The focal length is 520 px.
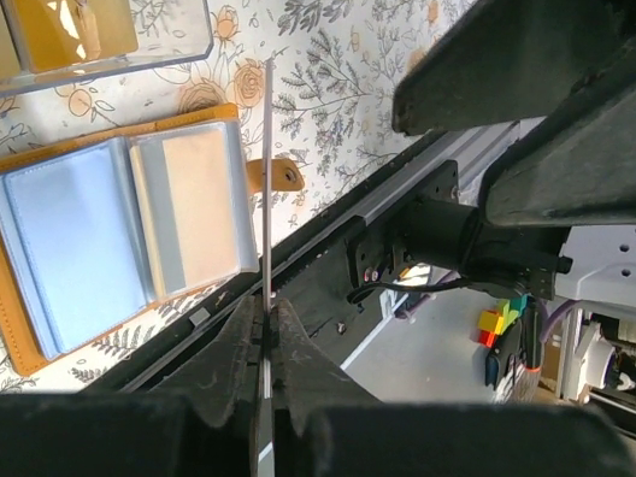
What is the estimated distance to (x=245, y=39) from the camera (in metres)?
0.31

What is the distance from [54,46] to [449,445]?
0.774 feet

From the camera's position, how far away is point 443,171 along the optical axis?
0.55 m

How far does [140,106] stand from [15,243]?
95 millimetres

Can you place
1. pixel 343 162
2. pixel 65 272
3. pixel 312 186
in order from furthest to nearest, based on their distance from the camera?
pixel 343 162 → pixel 312 186 → pixel 65 272

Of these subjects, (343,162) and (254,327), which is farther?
(343,162)

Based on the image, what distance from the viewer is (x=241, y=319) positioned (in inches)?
4.70

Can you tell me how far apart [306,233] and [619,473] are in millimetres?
376

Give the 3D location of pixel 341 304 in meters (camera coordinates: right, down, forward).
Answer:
(0.019, 0.057, 0.455)

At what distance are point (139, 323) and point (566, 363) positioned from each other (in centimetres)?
130.9

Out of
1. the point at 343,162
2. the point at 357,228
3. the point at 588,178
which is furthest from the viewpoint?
the point at 357,228

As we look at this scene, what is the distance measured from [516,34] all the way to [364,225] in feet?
1.08

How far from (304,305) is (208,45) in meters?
0.21

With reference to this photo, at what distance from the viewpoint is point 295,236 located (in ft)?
1.30

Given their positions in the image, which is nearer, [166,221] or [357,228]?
[166,221]

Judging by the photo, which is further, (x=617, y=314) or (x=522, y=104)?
(x=617, y=314)

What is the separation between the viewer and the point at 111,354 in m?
0.28

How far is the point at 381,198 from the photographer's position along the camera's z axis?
0.48m

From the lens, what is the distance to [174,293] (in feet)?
0.95

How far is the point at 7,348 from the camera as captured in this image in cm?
22.9

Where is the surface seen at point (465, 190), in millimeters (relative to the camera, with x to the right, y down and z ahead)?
(171, -55, 622)

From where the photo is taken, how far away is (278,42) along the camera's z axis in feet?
1.10

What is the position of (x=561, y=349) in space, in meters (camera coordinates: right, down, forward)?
(0.607, 0.279, 1.345)
